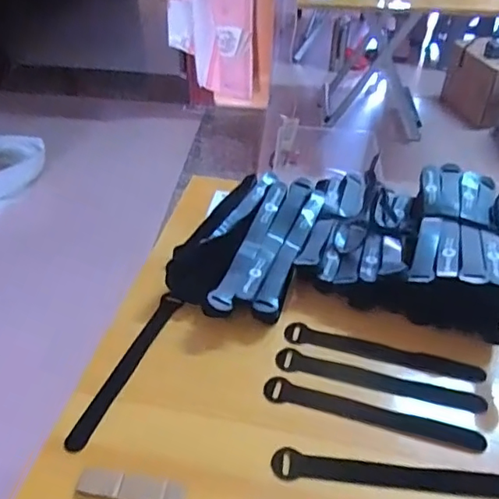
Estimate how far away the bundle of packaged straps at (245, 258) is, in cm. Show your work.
Opposite edges: (271, 173), (214, 317)
Actual size ≈ 18.5 cm
Size in pixels = √((271 − 214)² + (317 − 173)²) = 155 px
Focal length ≈ 520 px
Depth = focal length × actual size ÷ size in pixels = 520 × 18.5 ÷ 155 = 62.1 cm
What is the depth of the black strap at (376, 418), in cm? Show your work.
Opposite edges: (264, 387), (486, 442)
Actual size ≈ 21.1 cm
Size in pixels = √((486 − 264)² + (442 − 387)²) = 229 px
Depth = focal length × actual size ÷ size in pixels = 520 × 21.1 ÷ 229 = 47.9 cm
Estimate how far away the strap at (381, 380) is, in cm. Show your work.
Opposite edges: (275, 356), (487, 404)
Actual size ≈ 21.3 cm
Size in pixels = √((487 − 275)² + (404 − 356)²) = 217 px
Depth = focal length × actual size ÷ size in pixels = 520 × 21.3 ÷ 217 = 51.0 cm
